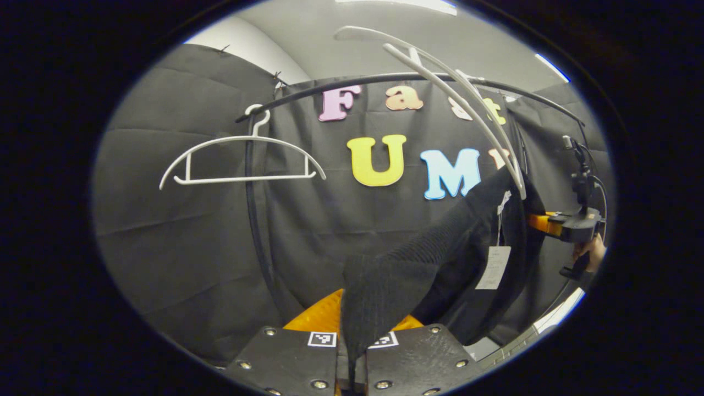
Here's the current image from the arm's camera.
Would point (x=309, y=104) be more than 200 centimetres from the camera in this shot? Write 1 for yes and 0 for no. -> 0
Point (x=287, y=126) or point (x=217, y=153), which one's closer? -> point (x=217, y=153)
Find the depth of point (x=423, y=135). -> 89.4 centimetres
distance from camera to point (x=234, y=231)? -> 77.5 centimetres
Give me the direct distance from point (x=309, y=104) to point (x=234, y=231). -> 102.9 centimetres
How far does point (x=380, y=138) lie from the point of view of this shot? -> 95.1 centimetres
